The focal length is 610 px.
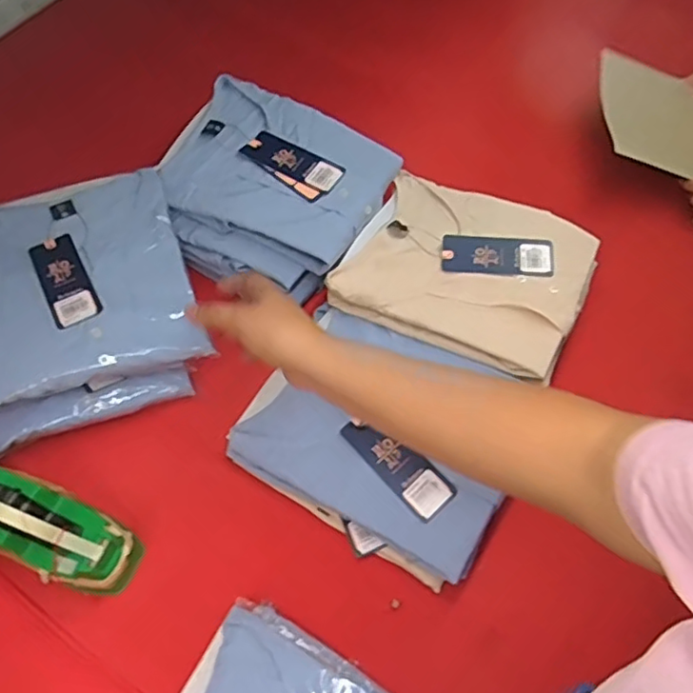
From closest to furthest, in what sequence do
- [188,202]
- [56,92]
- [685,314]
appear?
1. [188,202]
2. [685,314]
3. [56,92]

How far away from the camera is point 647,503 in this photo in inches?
13.61

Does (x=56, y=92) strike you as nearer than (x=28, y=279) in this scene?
No

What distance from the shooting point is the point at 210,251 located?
2.336 ft

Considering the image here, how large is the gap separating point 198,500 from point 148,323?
18.6 cm

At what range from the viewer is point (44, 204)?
0.695 m

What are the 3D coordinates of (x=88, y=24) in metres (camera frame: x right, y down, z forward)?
(-0.391, -0.487, 0.929)

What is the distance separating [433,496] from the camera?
57.1cm

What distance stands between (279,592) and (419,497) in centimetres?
16.8

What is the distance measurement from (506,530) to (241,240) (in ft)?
1.366

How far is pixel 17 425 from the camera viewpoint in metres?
0.607

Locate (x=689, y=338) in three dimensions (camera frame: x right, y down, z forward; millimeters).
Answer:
(441, -10, 790)

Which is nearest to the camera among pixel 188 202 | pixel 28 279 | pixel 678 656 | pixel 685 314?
pixel 678 656

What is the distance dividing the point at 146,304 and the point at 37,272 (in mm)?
120

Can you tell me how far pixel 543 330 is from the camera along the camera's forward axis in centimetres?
64.0

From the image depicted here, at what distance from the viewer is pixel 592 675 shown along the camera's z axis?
55.9 centimetres

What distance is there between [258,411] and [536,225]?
1.239 feet

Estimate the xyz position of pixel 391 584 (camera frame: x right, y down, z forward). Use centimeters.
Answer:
(4.4, 23.2, 59.9)

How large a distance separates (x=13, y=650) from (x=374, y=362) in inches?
16.85

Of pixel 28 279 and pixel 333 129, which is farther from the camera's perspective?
pixel 333 129

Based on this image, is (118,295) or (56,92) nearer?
(118,295)

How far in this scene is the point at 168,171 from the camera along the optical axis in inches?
28.88

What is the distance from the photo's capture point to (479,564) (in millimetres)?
587
